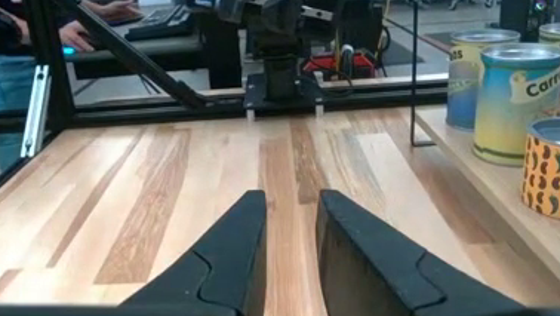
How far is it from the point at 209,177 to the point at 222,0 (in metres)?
0.210

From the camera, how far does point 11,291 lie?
15.40 inches

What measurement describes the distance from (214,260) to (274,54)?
679mm

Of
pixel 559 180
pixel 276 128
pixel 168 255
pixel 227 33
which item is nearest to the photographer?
pixel 559 180

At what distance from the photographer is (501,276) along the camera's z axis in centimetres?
38.2

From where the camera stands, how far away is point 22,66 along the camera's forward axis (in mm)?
855

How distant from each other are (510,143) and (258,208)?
412 millimetres

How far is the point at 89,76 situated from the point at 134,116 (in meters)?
0.389

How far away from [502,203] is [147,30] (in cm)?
98.4

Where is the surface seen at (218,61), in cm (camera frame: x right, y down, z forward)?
(-14.0, -21.8, 106.5)

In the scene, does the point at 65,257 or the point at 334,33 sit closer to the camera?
the point at 65,257

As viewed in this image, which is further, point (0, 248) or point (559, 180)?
point (0, 248)

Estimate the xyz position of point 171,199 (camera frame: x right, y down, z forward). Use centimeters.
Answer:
(-12.1, 4.6, 52.6)

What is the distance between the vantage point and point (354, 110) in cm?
77.2

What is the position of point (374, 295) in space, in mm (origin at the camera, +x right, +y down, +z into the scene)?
(14, 20, 73)

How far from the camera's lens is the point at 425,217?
46.6 cm

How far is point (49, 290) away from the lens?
0.391 m

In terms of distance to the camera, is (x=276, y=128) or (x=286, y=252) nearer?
(x=286, y=252)

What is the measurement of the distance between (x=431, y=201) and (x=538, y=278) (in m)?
0.130

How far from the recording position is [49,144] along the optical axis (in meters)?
0.718

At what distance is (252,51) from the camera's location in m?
0.734

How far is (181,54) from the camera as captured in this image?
1.081 metres

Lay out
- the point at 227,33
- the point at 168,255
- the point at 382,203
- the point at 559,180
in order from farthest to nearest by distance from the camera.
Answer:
the point at 227,33, the point at 382,203, the point at 168,255, the point at 559,180
